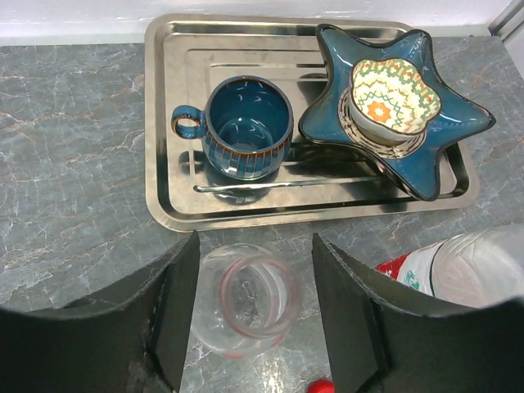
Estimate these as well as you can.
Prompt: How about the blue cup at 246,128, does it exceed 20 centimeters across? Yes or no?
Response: no

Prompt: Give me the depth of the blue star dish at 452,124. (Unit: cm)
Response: 33.4 centimeters

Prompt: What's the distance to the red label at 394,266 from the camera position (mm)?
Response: 225 millimeters

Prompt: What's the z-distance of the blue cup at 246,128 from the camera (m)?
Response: 0.321 meters

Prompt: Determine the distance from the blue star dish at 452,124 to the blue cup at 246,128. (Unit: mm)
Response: 217 millimeters

